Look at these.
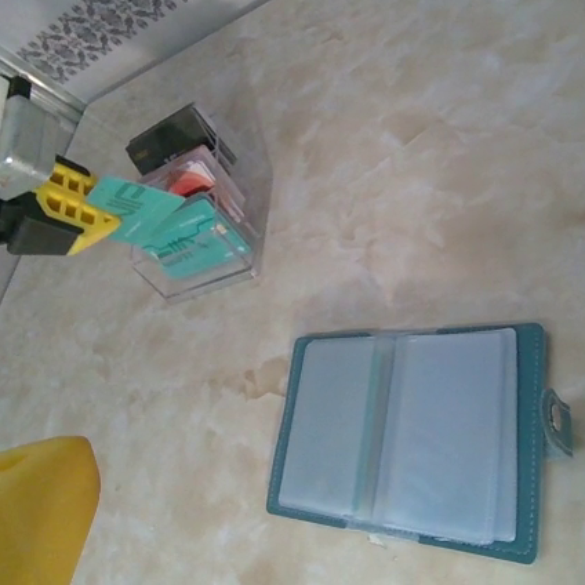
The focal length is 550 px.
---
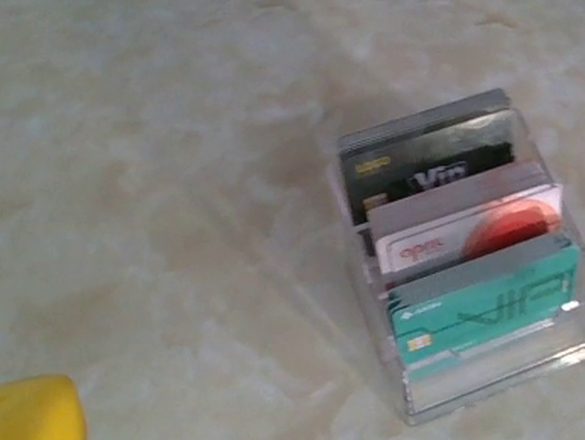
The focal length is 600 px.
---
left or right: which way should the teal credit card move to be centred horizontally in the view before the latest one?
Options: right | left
right
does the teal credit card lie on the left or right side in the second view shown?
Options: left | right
right
